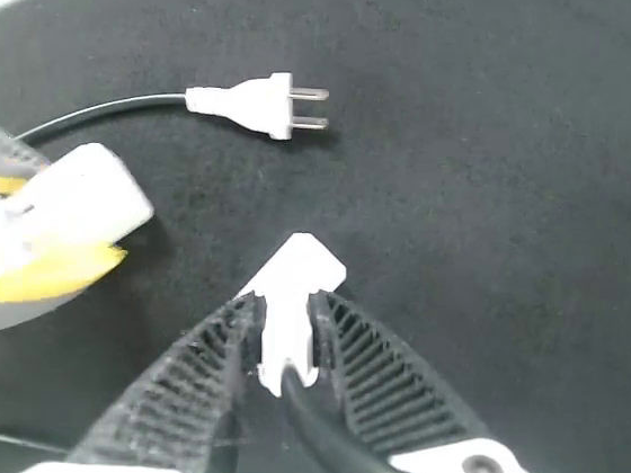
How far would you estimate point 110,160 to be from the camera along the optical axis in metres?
0.178

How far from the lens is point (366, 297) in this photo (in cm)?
19.4

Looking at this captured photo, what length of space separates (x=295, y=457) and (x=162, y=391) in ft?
0.335

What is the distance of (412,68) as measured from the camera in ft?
0.714

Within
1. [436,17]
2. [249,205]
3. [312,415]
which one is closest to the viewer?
[312,415]

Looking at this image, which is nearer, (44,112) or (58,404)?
(58,404)

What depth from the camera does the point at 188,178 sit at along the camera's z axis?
0.201m

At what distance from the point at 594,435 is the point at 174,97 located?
20.6 cm

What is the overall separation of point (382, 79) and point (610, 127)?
0.098 meters

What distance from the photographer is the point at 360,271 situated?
7.71 inches

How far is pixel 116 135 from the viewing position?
0.204 meters

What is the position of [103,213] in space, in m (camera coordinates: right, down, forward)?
(-0.072, -0.008, 0.175)

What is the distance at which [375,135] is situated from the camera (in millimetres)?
210

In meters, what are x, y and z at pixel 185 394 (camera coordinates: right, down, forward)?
(-0.023, 0.029, 0.093)

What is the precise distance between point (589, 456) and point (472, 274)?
77 mm

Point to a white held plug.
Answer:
(296, 273)

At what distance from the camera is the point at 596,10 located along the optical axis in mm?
228
